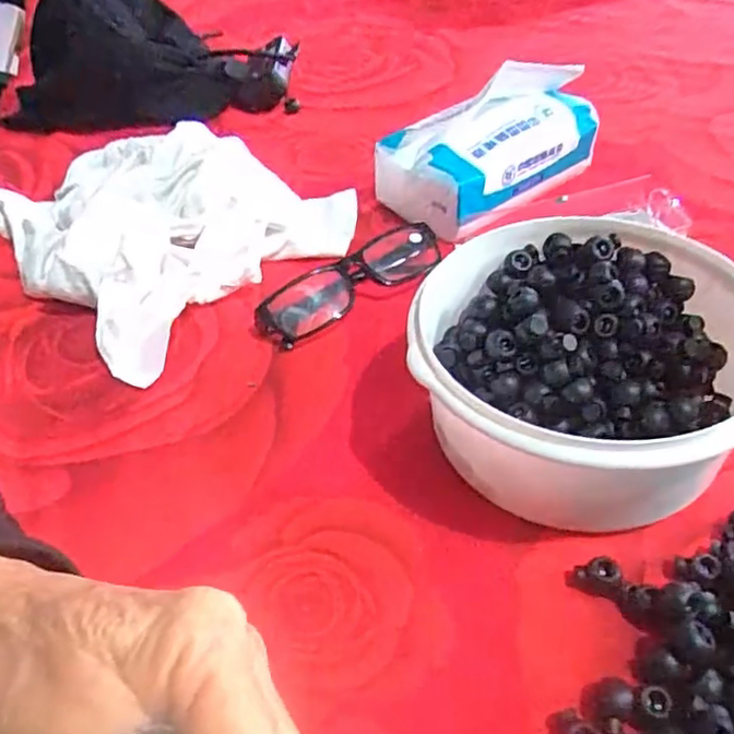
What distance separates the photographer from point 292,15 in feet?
2.954

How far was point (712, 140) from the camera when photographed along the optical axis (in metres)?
0.571

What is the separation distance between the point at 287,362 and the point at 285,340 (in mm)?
18

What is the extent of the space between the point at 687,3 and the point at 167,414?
917mm

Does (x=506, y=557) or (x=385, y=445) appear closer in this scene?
(x=506, y=557)

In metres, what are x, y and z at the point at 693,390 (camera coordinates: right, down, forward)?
(0.163, 0.012, 0.323)

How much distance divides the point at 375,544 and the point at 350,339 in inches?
5.78

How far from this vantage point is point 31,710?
0.537ft

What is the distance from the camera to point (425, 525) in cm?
31.0

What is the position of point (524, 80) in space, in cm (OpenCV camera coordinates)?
(11.9, -21.4, 49.5)

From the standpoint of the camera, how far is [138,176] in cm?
49.8

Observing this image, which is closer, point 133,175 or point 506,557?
point 506,557

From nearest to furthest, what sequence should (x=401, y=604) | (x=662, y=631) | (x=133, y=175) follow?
1. (x=662, y=631)
2. (x=401, y=604)
3. (x=133, y=175)

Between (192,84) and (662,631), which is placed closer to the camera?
(662,631)

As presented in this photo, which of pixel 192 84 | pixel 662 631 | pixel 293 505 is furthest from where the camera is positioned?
pixel 192 84

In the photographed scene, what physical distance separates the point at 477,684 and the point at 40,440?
10.31 inches

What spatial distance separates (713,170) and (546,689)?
45.2 cm

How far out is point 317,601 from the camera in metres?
0.290

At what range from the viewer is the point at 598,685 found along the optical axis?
246 mm

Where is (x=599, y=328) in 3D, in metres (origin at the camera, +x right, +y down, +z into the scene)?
(0.116, -0.019, 0.326)

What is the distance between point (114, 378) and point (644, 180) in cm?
39.0

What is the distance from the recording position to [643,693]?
0.241m

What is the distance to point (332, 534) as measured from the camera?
0.313 meters
